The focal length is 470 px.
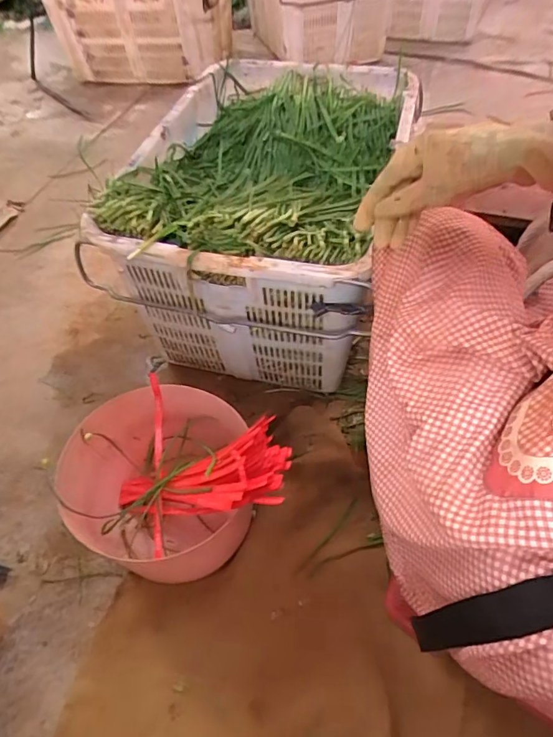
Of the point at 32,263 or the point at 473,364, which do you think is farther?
the point at 32,263

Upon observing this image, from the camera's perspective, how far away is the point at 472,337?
1.376 ft

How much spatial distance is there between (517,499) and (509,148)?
0.281 meters

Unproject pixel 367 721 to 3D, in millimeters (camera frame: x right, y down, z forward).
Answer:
(124, 479, 635)

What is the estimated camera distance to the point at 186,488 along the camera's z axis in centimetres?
73.7

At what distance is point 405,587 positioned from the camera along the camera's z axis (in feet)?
2.086

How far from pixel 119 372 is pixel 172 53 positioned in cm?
188.3

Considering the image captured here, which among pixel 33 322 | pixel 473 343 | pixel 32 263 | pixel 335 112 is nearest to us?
pixel 473 343

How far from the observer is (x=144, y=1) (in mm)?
2239

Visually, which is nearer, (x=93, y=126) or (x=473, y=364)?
(x=473, y=364)

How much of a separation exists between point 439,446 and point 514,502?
0.082 meters

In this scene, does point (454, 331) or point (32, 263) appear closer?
point (454, 331)

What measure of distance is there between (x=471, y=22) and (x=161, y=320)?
6.140 feet

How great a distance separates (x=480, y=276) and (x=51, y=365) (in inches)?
37.52

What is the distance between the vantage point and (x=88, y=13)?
2.249m

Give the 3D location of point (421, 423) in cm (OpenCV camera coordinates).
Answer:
(12.8, 4.8, 41.1)

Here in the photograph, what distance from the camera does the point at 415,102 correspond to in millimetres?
919

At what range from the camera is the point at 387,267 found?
1.907 ft

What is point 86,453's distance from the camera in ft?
2.429

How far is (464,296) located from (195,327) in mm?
535

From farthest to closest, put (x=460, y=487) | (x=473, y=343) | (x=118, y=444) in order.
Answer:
1. (x=118, y=444)
2. (x=473, y=343)
3. (x=460, y=487)

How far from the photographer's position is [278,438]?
891 mm

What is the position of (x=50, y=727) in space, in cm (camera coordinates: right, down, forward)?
(-31.7, 50.3, 65.7)
